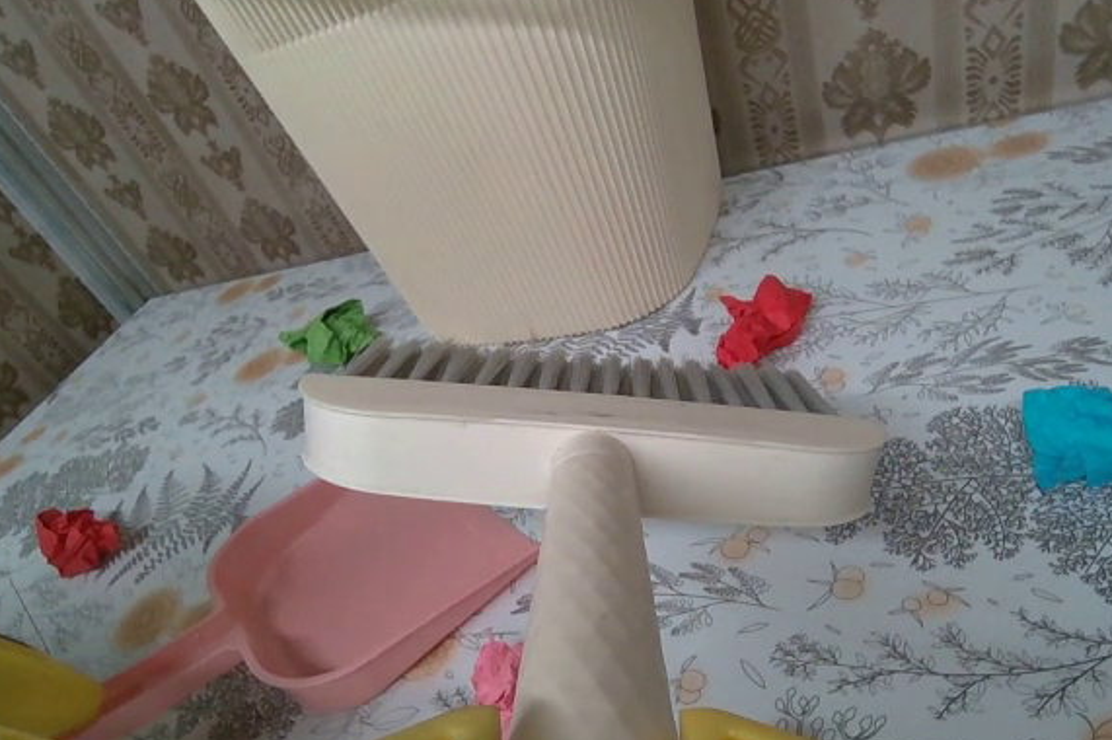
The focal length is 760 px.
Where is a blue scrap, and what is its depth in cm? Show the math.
Location: (1089, 435)
Edge pixels: (1098, 387), (1105, 483)
Span in the image = √((1105 - 1098)² + (483 - 387)²) = 96 px
Actual span ≈ 3.4 cm
Depth = focal length × actual span / span in the image = 760 × 3.4 / 96 = 26.9 cm
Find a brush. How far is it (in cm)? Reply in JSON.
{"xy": [608, 444], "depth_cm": 18.0}
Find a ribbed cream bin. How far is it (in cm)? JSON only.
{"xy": [509, 139], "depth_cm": 36.9}
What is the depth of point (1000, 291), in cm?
36.1
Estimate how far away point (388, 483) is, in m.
0.19
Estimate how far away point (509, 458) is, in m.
0.19
